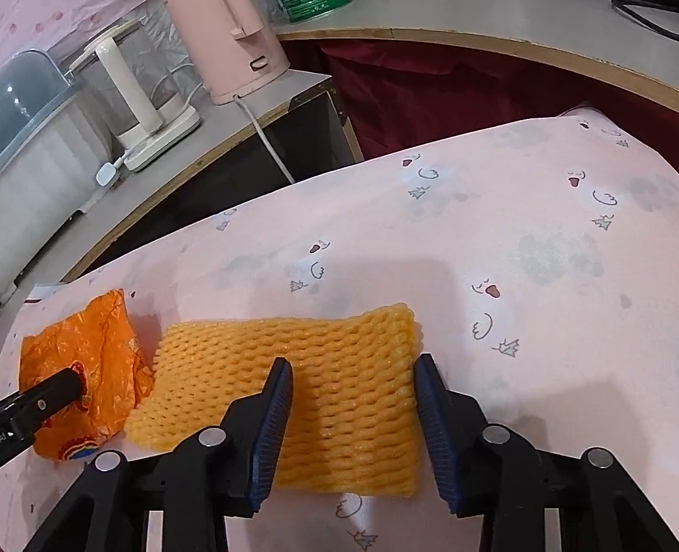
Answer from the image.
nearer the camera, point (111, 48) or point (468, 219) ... point (468, 219)
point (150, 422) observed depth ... 13.8 cm
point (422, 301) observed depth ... 14.2 cm
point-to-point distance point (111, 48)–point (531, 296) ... 54.0 cm
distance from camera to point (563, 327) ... 11.1 cm
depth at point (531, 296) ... 12.4 cm
